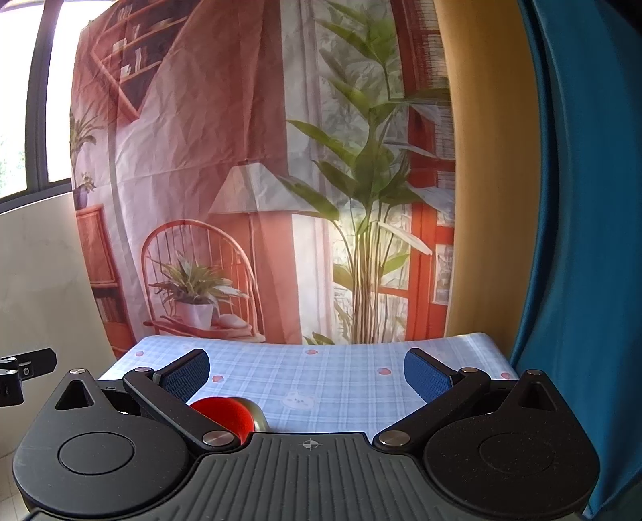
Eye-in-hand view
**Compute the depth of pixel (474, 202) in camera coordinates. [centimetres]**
64.7 cm.

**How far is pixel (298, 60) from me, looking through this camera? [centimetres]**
58.2 cm.

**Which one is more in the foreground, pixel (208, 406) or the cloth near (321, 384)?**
Pixel (208, 406).

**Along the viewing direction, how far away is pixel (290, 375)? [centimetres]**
62.5 cm.

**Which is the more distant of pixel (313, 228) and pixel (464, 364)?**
Pixel (313, 228).

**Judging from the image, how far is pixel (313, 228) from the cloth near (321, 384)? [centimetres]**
36.7 cm.

